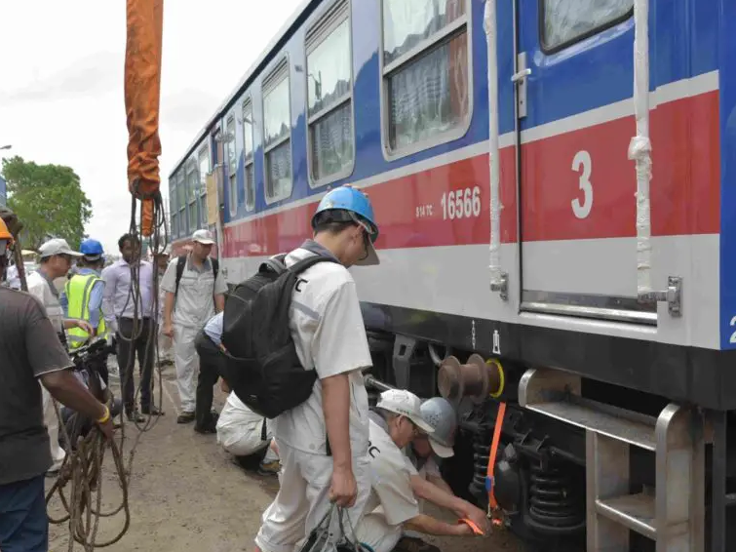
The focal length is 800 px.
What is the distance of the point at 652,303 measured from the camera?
2.58 metres

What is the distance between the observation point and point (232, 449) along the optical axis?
5638 mm

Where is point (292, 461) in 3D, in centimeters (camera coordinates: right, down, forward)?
(-28, 68, 294)

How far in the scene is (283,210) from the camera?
7116 mm

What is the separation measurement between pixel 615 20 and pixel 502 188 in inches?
34.9

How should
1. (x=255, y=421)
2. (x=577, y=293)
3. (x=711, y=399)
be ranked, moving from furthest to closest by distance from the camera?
(x=255, y=421) > (x=577, y=293) > (x=711, y=399)

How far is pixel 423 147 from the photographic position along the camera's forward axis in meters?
4.13

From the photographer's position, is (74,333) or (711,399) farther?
(74,333)

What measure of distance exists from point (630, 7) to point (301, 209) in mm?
4034

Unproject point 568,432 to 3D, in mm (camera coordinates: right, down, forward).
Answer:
(822, 640, 3228)

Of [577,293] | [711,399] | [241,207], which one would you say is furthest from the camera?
[241,207]

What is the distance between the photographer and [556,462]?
3344mm

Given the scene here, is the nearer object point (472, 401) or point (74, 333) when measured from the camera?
point (472, 401)

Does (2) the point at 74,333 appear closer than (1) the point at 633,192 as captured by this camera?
No

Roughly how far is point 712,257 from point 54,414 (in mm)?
5036

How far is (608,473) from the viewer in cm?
284

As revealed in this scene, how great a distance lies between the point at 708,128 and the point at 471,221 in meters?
1.44

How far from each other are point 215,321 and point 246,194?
436cm

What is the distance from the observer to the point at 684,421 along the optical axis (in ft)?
8.27

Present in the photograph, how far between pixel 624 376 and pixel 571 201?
0.68 metres

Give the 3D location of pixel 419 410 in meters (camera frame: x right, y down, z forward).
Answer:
(0.25, 0.65, 3.88)

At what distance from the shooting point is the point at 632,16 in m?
2.65

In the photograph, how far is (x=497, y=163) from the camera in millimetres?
3265
